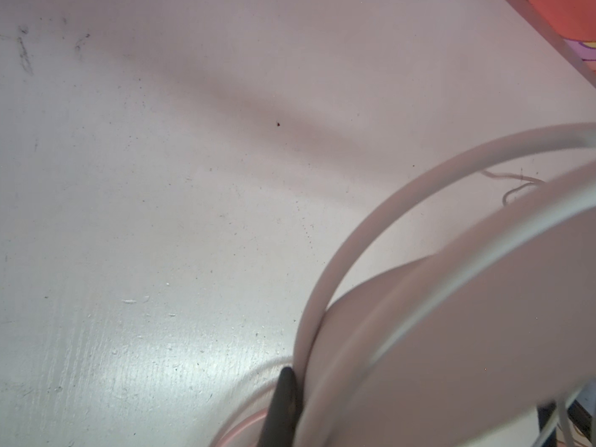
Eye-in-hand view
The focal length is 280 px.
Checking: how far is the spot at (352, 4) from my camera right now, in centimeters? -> 23.4 centimeters.
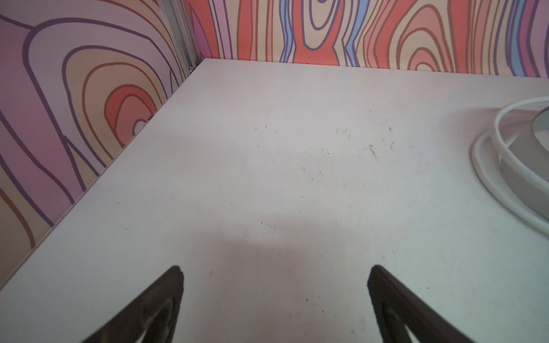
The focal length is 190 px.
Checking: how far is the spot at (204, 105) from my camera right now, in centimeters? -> 29.9 centimeters.
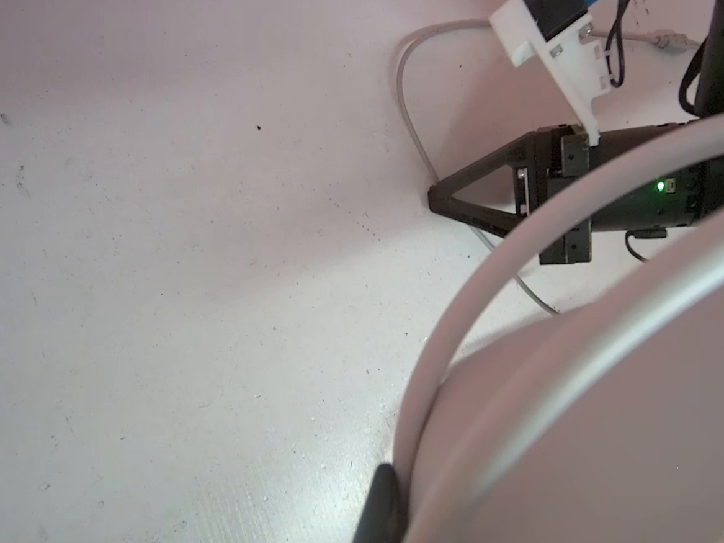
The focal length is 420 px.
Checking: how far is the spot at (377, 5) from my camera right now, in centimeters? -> 28.2 centimeters.
